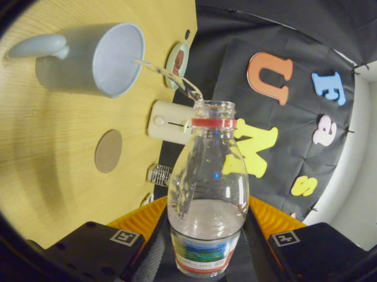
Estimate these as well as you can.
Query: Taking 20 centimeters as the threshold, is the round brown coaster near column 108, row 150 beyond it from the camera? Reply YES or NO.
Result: YES
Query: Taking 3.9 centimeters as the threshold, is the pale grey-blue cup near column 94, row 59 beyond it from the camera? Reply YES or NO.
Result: YES
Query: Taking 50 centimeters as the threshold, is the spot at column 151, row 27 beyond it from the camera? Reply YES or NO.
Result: NO
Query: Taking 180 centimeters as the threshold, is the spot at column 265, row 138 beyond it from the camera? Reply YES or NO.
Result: NO
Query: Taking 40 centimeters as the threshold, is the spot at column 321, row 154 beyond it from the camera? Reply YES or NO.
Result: YES
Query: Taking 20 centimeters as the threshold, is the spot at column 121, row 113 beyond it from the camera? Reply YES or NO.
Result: YES
